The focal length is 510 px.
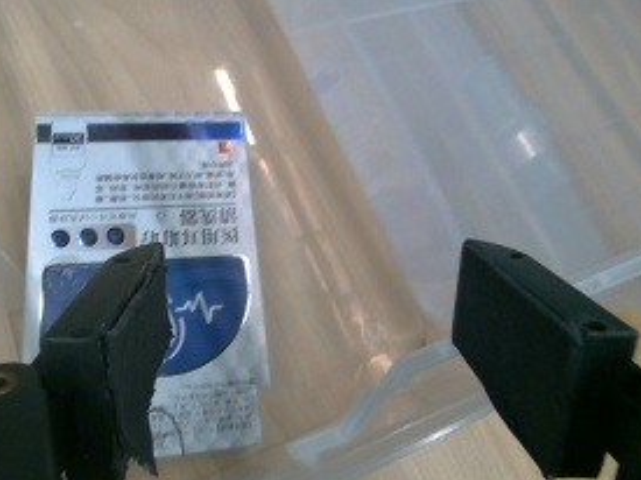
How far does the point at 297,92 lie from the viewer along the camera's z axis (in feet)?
0.925

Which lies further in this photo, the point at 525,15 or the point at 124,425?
the point at 525,15

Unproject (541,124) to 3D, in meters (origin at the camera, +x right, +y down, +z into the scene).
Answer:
(0.128, -0.067, 0.308)

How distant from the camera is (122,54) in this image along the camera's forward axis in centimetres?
26.2

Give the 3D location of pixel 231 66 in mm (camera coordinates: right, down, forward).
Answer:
(-49, -96, 277)

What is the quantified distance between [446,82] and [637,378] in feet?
0.847

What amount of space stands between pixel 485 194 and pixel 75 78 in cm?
22.4

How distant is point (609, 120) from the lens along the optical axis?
0.321 m

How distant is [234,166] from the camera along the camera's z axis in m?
0.211

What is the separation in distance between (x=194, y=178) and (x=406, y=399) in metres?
0.137

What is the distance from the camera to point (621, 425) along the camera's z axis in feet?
0.235

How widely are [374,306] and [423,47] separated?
0.535 ft

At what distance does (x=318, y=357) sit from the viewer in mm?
232

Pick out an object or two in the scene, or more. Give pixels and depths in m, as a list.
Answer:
- sachet [157, 192]: 0.201 m

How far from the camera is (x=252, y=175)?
256 mm

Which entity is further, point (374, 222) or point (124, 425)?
point (374, 222)

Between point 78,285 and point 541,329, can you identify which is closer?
point 541,329

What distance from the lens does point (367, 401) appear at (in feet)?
0.754
